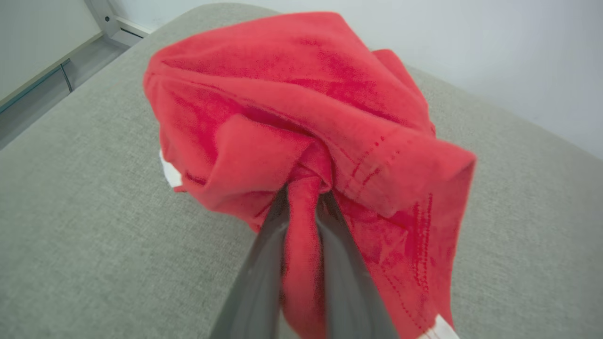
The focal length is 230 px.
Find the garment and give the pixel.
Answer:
[306,94]

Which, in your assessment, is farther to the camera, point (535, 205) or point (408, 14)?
point (408, 14)

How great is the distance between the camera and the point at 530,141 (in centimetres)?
18.2

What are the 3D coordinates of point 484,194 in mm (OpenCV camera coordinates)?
(121, 20, 145)

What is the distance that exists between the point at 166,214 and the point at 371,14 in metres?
0.38

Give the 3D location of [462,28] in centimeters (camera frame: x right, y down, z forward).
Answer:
(22.7, -18.5, 30.4)

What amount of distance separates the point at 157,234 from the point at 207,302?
45 mm

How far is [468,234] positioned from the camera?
0.425 feet

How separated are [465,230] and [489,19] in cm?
31.2

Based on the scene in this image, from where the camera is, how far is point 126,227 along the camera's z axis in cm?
12.2

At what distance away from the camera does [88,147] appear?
15.0 cm

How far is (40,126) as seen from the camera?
0.16 metres

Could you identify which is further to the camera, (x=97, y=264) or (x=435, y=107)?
(x=435, y=107)

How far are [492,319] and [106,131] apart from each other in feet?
0.84

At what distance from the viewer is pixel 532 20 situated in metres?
0.26

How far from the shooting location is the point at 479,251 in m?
0.12

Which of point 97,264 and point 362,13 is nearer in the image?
point 97,264

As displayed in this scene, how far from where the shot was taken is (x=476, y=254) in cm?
12.4
